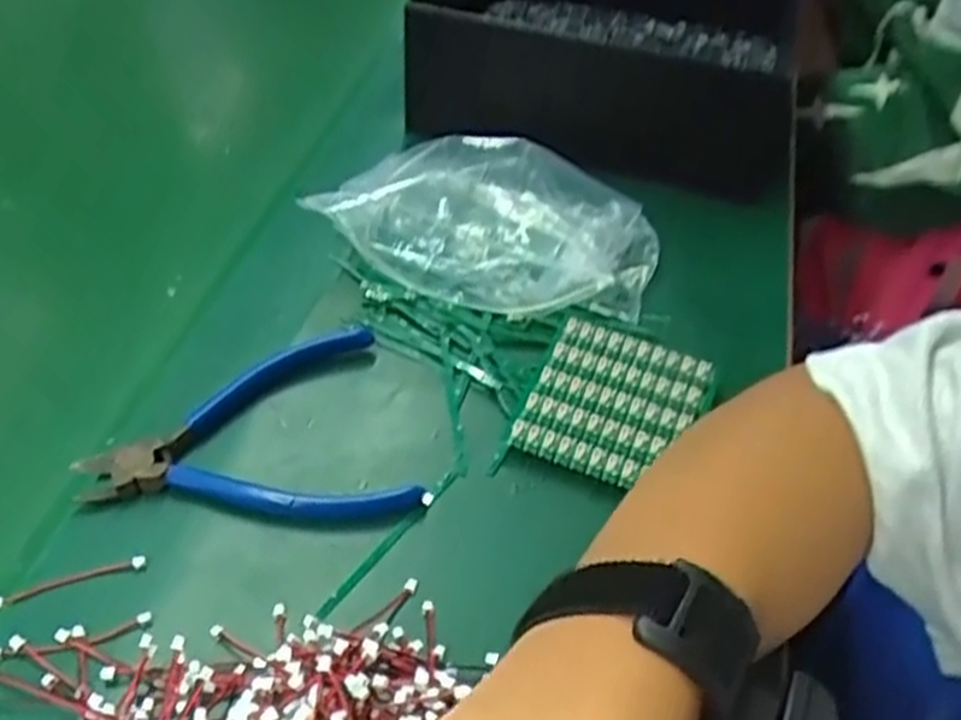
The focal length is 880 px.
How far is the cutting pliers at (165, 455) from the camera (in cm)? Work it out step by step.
Opposite edges: (71, 466), (432, 498)
Real size across the line of sight ≈ 16.1 cm
Size in the image = √((432 − 71)² + (498 − 466)²) = 362 px
Distance = focal length × real size ÷ size in the image = 880 × 16.1 ÷ 362 = 39.1 cm
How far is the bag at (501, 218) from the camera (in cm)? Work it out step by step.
Opposite edges: (298, 199), (646, 286)
Real size across the line of sight ≈ 18.8 cm
Size in the image = √((646 − 298)² + (286 − 199)²) = 359 px
Distance = focal length × real size ÷ size in the image = 880 × 18.8 ÷ 359 = 46.1 cm
